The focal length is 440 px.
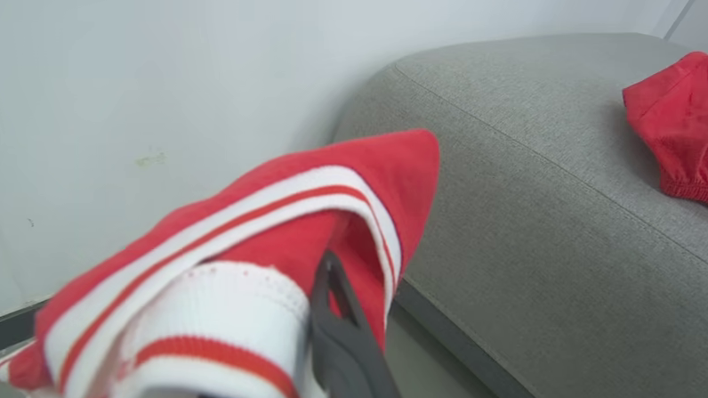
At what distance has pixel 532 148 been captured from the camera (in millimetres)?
464

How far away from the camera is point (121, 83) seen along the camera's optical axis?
389 mm

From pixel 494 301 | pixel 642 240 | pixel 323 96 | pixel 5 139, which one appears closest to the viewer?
pixel 5 139

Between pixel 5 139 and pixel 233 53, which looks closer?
pixel 5 139

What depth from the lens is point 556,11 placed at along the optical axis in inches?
34.97

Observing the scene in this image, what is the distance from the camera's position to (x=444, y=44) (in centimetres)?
71.5

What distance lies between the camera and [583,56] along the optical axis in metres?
0.692

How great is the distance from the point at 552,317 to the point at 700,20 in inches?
49.27

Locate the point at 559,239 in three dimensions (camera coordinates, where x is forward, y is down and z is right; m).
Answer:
(0.437, 0.041, 0.196)

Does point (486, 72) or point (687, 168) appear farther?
point (486, 72)

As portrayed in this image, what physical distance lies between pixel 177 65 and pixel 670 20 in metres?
1.543

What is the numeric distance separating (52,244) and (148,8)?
26.6 centimetres

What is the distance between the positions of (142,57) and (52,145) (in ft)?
0.383

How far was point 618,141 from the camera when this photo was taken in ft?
1.545

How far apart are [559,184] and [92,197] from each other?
474 millimetres

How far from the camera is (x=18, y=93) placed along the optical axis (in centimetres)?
33.0

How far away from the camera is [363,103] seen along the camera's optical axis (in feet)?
1.871

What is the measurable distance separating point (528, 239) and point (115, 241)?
1.510 feet

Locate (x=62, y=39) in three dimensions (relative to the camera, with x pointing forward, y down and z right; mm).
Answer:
(334, -131, -235)

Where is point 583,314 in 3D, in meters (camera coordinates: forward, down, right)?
(0.430, 0.112, 0.219)

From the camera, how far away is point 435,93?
1.707ft

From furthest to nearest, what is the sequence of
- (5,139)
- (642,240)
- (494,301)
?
(494,301) → (642,240) → (5,139)
